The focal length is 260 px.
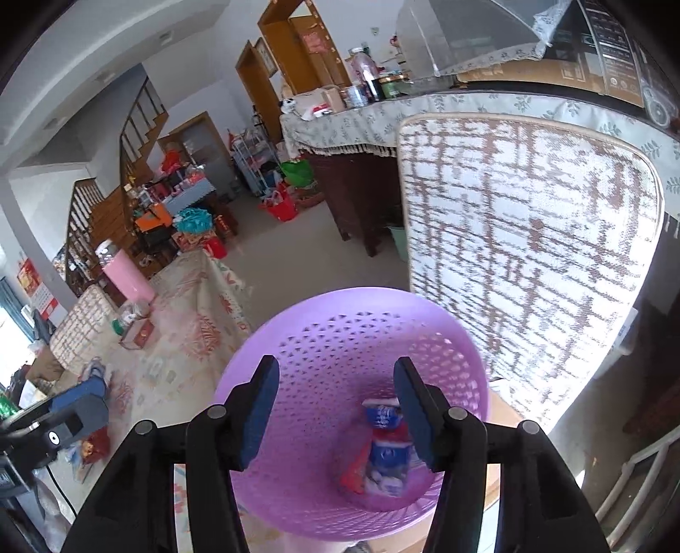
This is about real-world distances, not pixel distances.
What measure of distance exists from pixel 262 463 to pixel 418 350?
7.08 inches

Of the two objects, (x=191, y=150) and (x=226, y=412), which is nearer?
(x=226, y=412)

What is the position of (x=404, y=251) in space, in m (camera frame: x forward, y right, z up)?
(1.396, 0.383, 0.233)

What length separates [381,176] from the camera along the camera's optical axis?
4.458 feet

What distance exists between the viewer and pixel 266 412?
0.088 meters

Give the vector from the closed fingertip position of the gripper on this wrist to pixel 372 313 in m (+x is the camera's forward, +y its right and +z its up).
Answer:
(0.124, 0.035, 0.017)

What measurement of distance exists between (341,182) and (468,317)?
3.695 feet

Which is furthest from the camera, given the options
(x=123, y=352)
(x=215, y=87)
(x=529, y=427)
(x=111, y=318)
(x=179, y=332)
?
(x=215, y=87)

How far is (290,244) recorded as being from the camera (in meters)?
2.174

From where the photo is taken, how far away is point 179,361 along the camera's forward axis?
0.298 metres

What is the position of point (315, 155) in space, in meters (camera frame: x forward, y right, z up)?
(1.323, -0.115, 0.780)

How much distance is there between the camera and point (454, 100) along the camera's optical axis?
1.516 ft

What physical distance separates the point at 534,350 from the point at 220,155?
5219mm

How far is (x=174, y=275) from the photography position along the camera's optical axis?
1.828 feet

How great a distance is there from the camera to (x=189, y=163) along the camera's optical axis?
8.918ft

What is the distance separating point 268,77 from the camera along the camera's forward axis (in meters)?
2.142

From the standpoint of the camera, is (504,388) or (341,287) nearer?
(504,388)

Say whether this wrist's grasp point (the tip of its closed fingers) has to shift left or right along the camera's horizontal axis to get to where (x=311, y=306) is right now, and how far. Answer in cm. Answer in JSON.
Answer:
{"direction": "left", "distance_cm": 2.4}

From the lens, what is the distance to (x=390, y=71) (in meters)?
0.765

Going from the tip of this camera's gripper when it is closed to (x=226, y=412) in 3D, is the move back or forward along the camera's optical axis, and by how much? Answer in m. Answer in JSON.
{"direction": "back", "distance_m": 0.057}

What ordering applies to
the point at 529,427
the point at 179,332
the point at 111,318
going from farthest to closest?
the point at 111,318, the point at 179,332, the point at 529,427

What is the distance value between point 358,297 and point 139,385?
0.350 metres

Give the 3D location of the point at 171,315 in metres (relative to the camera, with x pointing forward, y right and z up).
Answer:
(0.403, -0.295, -0.040)

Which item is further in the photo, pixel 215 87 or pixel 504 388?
pixel 215 87

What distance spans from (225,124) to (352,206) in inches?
161.06

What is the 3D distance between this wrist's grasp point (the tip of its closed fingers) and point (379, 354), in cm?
15.8

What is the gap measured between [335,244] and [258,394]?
73.03 inches
